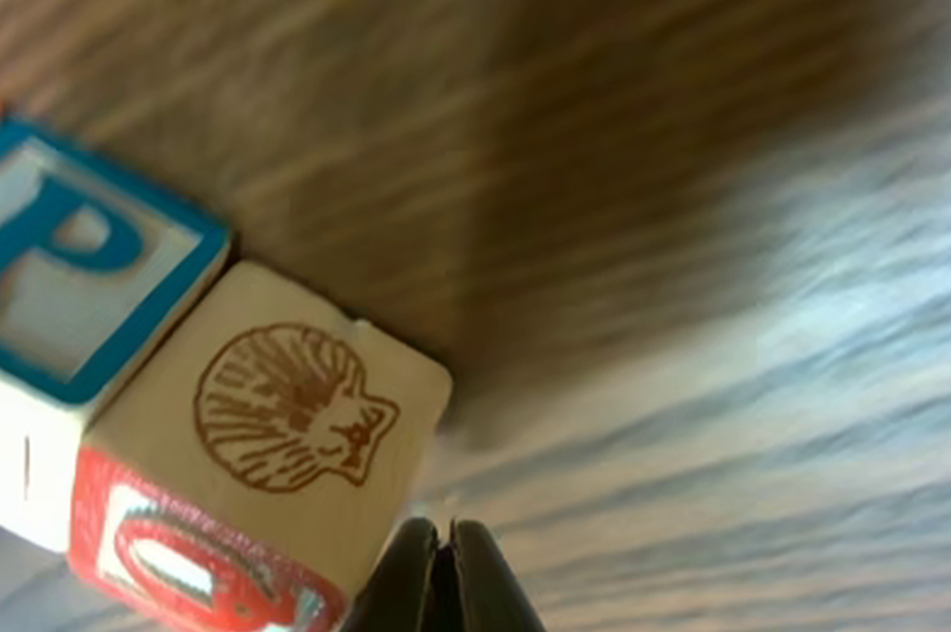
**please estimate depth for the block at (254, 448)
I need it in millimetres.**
81 millimetres.

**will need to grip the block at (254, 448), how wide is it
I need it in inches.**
1.2 inches.

